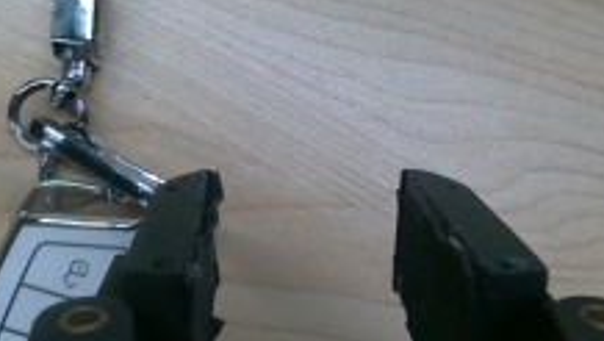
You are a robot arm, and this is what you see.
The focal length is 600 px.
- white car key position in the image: [15, 306]
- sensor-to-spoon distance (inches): Not visible.
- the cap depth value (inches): Not in this picture.
